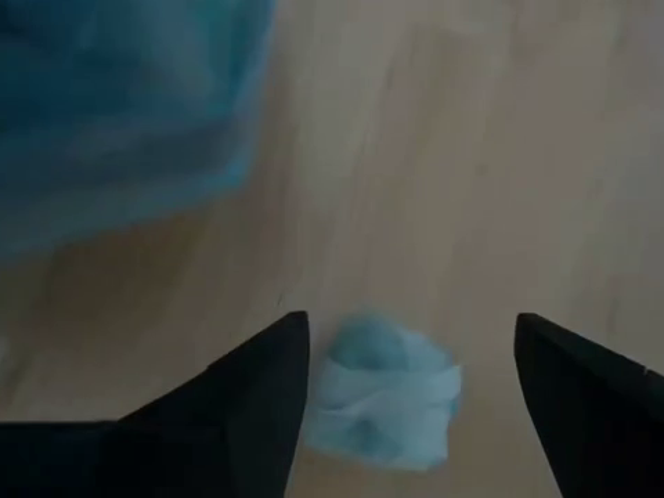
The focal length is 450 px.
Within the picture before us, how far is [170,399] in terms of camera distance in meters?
0.067

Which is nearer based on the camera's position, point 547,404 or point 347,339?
point 547,404

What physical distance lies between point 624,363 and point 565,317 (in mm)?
110

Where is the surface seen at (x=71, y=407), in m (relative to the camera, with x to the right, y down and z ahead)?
(-0.087, 0.053, 0.156)

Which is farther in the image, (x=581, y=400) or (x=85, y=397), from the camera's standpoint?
(x=85, y=397)

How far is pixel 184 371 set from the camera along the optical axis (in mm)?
160

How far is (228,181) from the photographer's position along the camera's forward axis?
0.177 metres

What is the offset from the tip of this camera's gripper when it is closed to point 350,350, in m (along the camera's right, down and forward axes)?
(-0.012, 0.018, 0.054)

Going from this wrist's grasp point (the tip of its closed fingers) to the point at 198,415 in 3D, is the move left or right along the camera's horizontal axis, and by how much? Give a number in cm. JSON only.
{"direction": "left", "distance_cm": 3.7}

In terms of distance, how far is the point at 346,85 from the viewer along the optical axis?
189 millimetres

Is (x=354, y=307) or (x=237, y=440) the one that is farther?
(x=354, y=307)

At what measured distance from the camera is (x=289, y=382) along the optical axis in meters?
0.086

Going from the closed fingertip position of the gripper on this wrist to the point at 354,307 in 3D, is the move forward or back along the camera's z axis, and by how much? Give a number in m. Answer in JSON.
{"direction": "forward", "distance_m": 0.060}

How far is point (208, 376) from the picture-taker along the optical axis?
0.073 meters

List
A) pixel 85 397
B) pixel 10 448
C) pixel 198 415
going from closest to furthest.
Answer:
1. pixel 10 448
2. pixel 198 415
3. pixel 85 397

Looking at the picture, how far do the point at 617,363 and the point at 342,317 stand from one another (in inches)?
4.15

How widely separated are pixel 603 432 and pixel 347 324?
107 mm

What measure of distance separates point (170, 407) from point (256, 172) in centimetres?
12.6

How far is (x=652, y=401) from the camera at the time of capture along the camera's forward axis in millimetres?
57

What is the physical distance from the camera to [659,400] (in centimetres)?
5.8

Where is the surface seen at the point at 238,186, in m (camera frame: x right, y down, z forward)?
(-0.036, -0.024, 0.177)

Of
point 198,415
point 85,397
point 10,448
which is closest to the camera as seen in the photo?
point 10,448

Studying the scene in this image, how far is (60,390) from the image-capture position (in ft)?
0.516

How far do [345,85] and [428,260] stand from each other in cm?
8.2

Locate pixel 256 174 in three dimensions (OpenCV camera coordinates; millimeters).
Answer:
(-29, -29, 178)

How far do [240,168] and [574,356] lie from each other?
0.457 ft

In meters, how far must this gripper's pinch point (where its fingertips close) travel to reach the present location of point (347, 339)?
0.059
